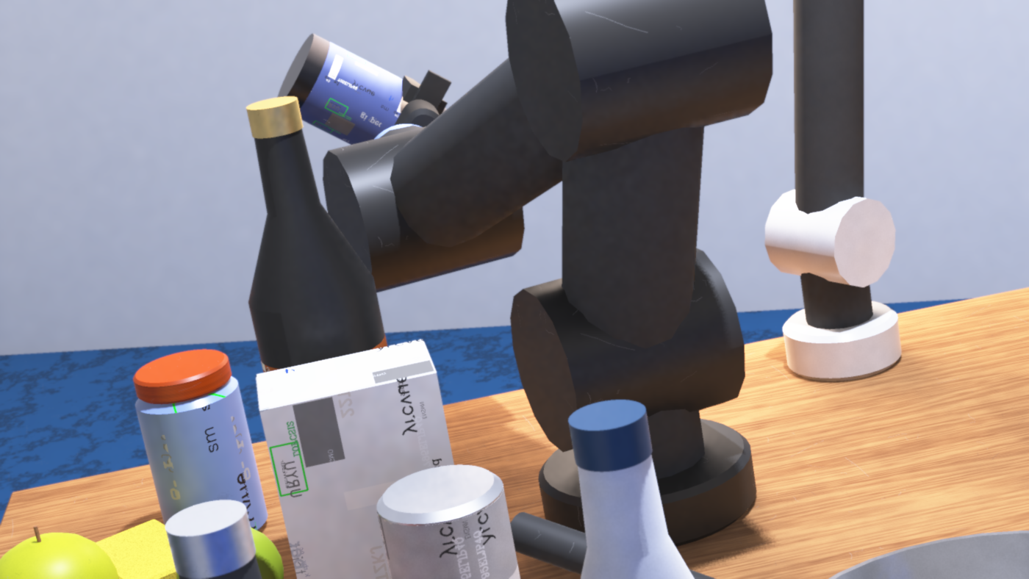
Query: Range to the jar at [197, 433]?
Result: The jar at [197, 433] has a depth from the camera of 46.7 in.
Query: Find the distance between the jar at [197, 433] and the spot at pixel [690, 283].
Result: The distance separating the jar at [197, 433] and the spot at pixel [690, 283] is roughly 13.4 in.
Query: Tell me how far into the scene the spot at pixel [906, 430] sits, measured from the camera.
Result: The estimated depth of the spot at pixel [906, 430] from the camera is 47.9 in.
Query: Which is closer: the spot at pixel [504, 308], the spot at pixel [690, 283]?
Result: Depth-wise, of the spot at pixel [504, 308] and the spot at pixel [690, 283], the nearer is the spot at pixel [690, 283].
